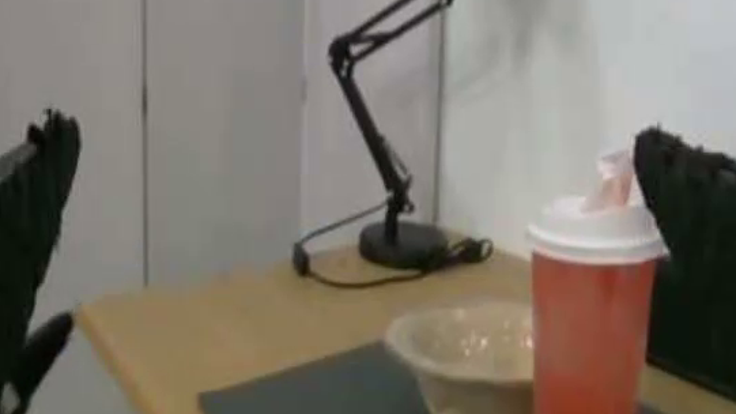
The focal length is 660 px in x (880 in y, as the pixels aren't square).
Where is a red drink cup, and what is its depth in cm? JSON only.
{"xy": [591, 372], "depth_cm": 43.3}
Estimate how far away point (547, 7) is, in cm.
104.0
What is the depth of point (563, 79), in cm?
102.0
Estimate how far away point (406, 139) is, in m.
1.28
